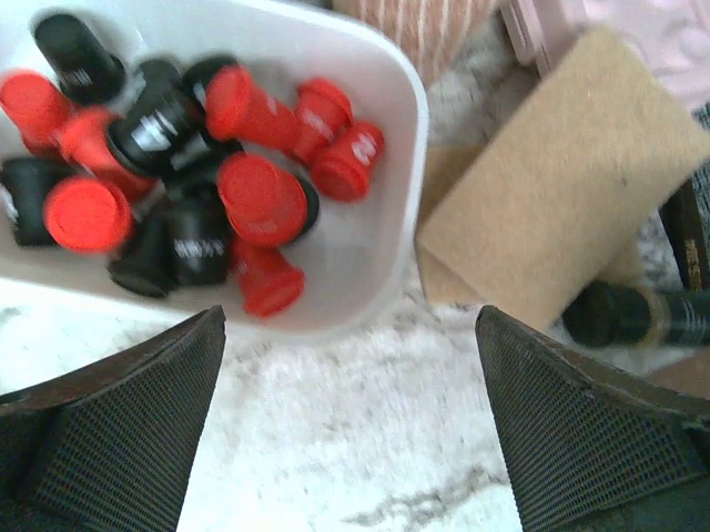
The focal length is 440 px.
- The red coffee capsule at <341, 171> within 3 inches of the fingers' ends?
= no
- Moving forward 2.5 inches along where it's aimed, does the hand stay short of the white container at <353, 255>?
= yes
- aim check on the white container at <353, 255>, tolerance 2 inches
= no
